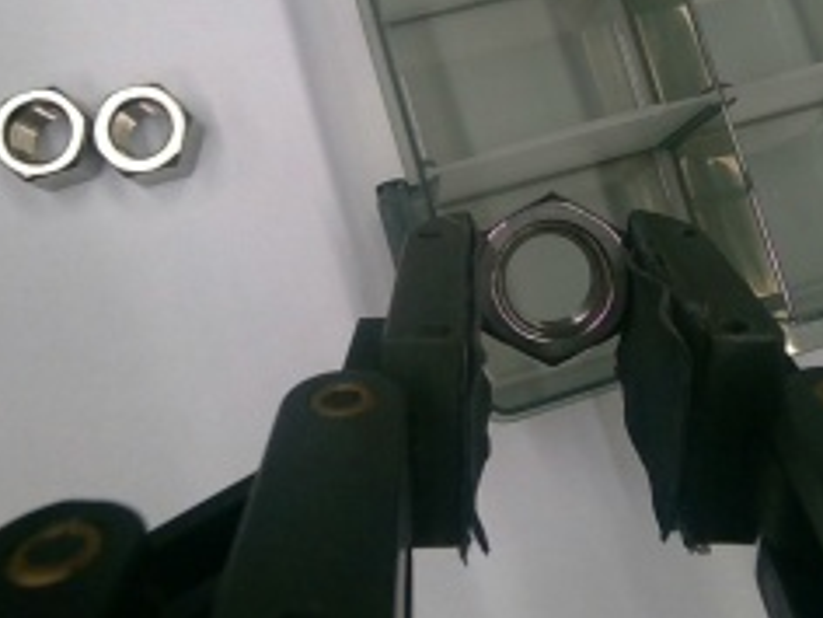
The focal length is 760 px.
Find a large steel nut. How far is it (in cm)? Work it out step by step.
Pixel: (40, 130)
Opposite edges: (29, 91), (52, 186)
Size in the image = sqrt((52 - 29)^2 + (186 - 91)^2) = 98 px
Real size: about 2.3 cm
Distance from the camera = focal length * real size / size in the image = 760 * 2.3 / 98 = 17.8 cm
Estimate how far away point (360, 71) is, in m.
0.192
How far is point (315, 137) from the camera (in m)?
0.189
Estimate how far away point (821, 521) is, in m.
0.062
